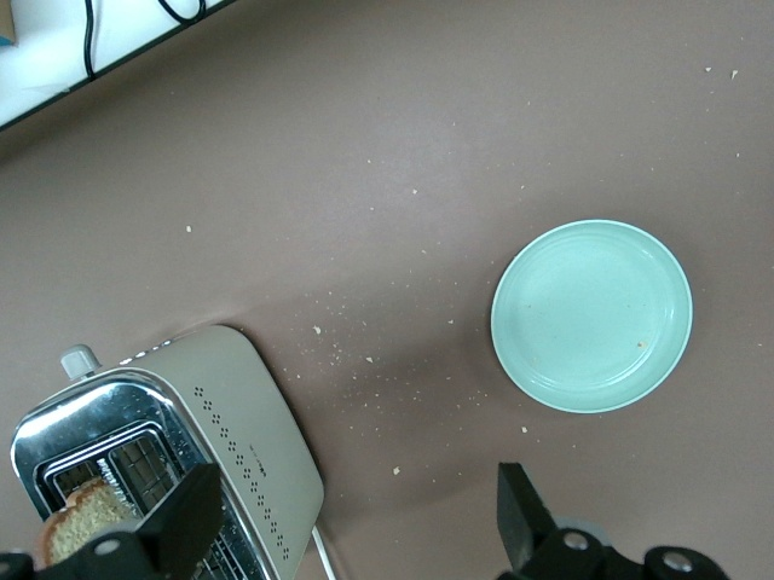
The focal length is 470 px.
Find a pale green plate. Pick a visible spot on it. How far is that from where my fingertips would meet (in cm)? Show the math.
Where the fingertips would meet: at (361, 472), depth ~ 16.4 cm
Pale green plate: at (593, 308), depth ~ 48.3 cm
Forward = object depth - fingertip depth = 48.3 - 16.4 = 31.9 cm
Right of the fingertips ~ 21.9 cm
Down from the fingertips ~ -4.8 cm
Distance = sqrt(forward**2 + right**2 + down**2) = sqrt(31.9**2 + 21.9**2 + (-4.8)**2) = 39.0 cm
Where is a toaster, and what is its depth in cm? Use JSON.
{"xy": [197, 399], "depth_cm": 37.0}
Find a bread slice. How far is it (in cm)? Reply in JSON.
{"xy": [94, 506], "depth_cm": 35.5}
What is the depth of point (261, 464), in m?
0.411
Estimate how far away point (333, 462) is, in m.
0.536
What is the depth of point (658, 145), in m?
0.459
